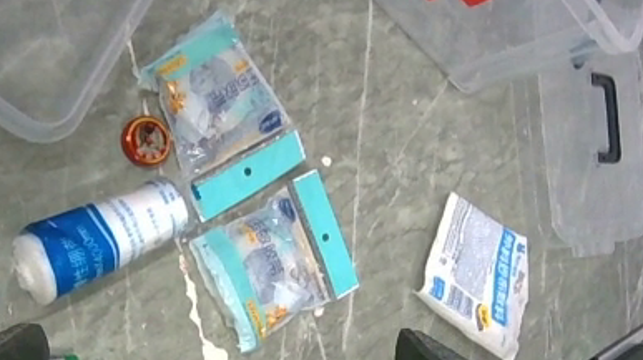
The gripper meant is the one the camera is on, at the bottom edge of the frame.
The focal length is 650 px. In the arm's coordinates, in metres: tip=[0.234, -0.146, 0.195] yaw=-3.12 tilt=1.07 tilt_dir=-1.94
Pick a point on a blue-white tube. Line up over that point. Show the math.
Blue-white tube: pixel (63, 252)
Going straight down, the gripper lands at: (23, 326)
Error right in the image ≈ 0.008 m
Error up in the image ≈ 0.033 m
Image right, in the arm's axes = (cos(yaw), sin(yaw)) = (cos(-3.12), sin(-3.12)) = (-1.000, -0.022)
Image up, in the arm's axes = (-sin(yaw), cos(yaw)) = (0.022, -1.000)
Move = error right × image right + error up × image up = 0.008 × (-1.000, -0.022) + 0.033 × (0.022, -1.000) = (-0.007, -0.033) m
Goal = tip + move = (0.234, -0.146) + (-0.007, -0.033) = (0.227, -0.179) m
Length of the move = √((-0.007)² + (-0.033)²) = 0.034 m
Lined up already (within 0.02 m)? 0.034 ≥ 0.02, so no
